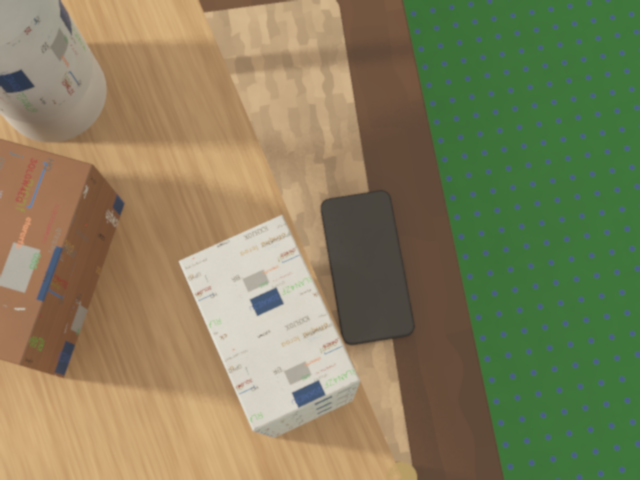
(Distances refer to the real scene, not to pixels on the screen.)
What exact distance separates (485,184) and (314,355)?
129.8cm

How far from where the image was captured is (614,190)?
1.699 meters

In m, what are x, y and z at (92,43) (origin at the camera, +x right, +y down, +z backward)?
(-0.166, -0.144, -0.674)

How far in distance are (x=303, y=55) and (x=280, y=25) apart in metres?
0.044

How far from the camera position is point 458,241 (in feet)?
5.512

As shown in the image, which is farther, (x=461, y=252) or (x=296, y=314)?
(x=461, y=252)

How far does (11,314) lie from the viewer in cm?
53.8

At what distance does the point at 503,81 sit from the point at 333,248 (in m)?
0.912

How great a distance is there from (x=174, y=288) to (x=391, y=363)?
36.6cm

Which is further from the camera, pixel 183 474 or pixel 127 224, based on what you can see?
pixel 127 224

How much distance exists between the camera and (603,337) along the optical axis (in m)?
1.637

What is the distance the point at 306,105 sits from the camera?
3.302ft

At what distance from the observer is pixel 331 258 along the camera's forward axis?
0.959 meters

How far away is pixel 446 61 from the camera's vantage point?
5.778 feet

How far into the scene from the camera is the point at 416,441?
36.39 inches

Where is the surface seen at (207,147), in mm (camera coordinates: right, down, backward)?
(-80, -66, -655)

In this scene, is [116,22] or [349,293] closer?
[116,22]

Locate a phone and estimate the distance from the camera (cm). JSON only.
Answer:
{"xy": [367, 268], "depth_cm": 95.6}
